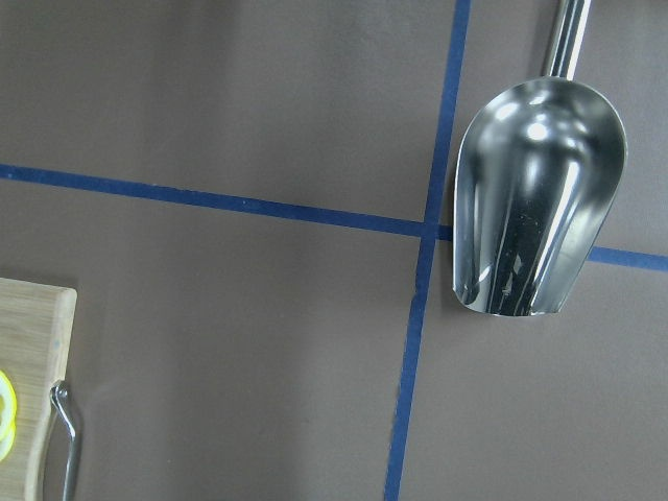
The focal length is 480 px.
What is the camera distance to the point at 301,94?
0.33 m

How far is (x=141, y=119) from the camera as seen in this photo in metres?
0.33

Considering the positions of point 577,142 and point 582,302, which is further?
point 582,302

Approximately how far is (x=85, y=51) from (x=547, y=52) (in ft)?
1.02

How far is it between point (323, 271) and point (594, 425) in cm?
20.9

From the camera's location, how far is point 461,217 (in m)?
0.30

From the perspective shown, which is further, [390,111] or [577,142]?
[390,111]

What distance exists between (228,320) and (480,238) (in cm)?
17.5

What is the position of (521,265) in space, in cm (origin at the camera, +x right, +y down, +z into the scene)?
(11.6, 1.0, 30.2)

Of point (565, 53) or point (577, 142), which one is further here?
point (565, 53)

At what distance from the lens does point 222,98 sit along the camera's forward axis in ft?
1.07

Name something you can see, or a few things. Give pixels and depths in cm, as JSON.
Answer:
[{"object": "steel scoop", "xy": [538, 199], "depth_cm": 29.2}]

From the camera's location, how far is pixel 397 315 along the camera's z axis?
1.066 feet

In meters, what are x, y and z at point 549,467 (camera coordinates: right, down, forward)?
(0.144, 0.146, 0.323)

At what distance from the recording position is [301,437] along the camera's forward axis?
32.7 cm

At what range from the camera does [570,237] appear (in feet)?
0.96

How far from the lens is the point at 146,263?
328mm

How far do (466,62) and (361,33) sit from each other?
0.07 m
